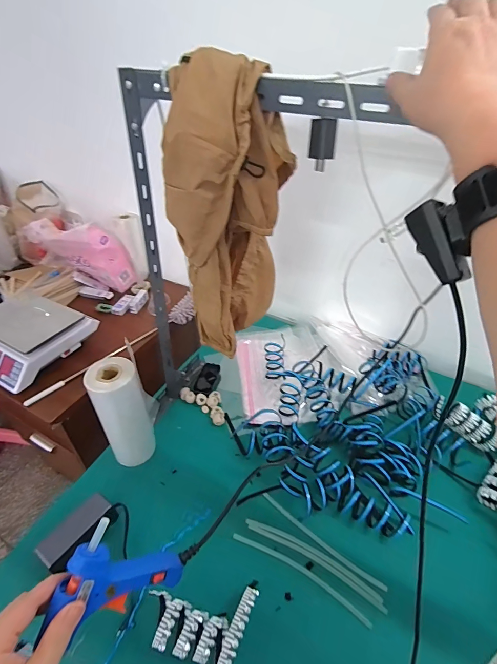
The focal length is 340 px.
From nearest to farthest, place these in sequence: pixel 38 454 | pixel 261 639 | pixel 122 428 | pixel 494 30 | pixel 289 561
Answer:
pixel 494 30 → pixel 261 639 → pixel 289 561 → pixel 122 428 → pixel 38 454

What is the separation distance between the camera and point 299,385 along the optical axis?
90.3cm

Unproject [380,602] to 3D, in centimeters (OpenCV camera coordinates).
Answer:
(22.2, 45.2, 56.4)

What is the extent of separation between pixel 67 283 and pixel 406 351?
47.12 inches

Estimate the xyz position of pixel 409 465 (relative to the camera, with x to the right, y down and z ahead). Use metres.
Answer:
(0.347, 0.288, 0.727)

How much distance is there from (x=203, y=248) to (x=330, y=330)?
0.656 m

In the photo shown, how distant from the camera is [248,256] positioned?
1.991 ft

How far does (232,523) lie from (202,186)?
596mm

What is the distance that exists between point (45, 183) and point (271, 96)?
4.490 feet

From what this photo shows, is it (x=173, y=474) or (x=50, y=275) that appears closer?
(x=173, y=474)

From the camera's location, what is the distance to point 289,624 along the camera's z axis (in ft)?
1.791

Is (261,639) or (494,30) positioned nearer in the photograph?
(494,30)

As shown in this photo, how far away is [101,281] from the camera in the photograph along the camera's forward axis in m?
1.368

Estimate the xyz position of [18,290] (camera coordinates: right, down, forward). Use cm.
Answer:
(-85.8, -15.4, 125.6)

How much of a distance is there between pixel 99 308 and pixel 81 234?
0.843 ft

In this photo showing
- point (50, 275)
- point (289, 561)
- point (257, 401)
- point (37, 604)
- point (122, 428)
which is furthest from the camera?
point (50, 275)

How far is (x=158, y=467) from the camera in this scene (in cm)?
74.7

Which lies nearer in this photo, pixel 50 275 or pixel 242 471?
pixel 242 471

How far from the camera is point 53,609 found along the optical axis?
0.910ft

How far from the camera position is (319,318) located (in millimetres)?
1133

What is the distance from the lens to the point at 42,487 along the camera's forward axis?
4.833 feet

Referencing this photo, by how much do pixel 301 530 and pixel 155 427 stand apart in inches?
15.88

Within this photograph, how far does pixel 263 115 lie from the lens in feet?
1.432
